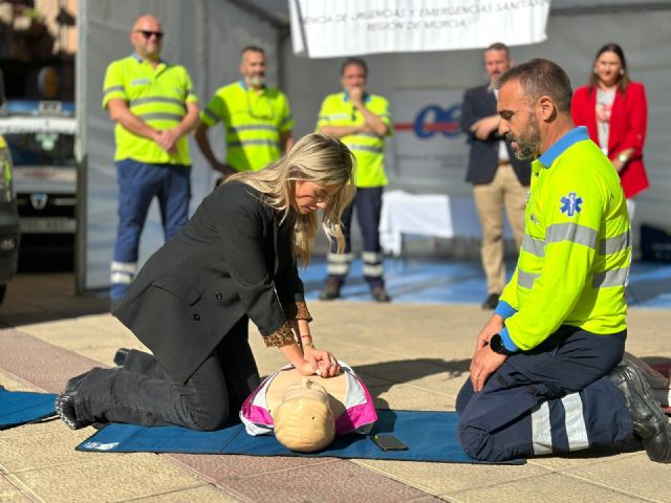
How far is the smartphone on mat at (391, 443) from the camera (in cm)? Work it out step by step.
Edges: (371, 437), (408, 448)
Real size ≈ 14.6 cm
Size in pixels = √((408 − 371)² + (448 − 437)²) = 39 px
Focal length ≈ 1010 px
Depth = focal length × real size / size in pixels = 1010 × 14.6 / 39 = 378.1 cm
